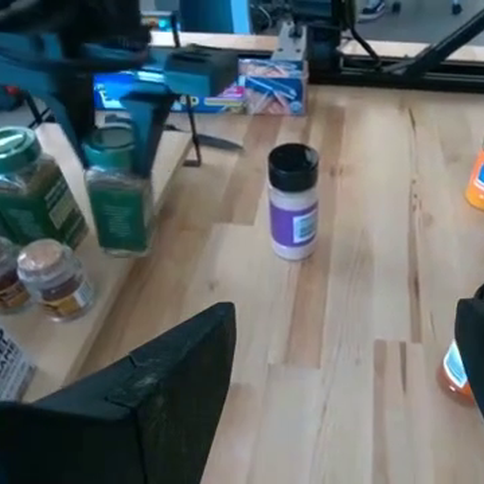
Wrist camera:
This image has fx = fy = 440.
**Question:** What's the lateral misalignment of the jar at pixel (x=117, y=202) relative to the jaws in cm? Round it. Tell me briefly.
**Answer:** About 15 cm left.

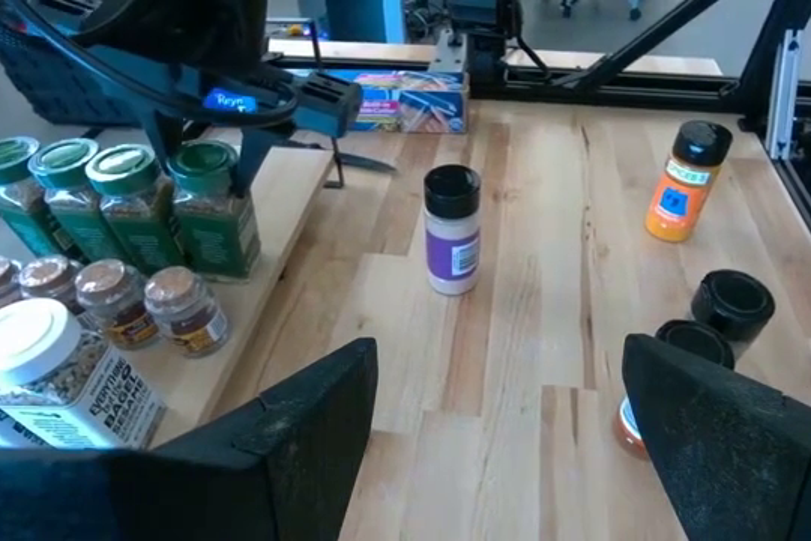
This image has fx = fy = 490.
**Question:** What's the lateral misalignment of the shelf board at pixel (x=292, y=179) relative to the jaws in cm? Round it. Tell me briefly.
**Answer:** About 17 cm left.

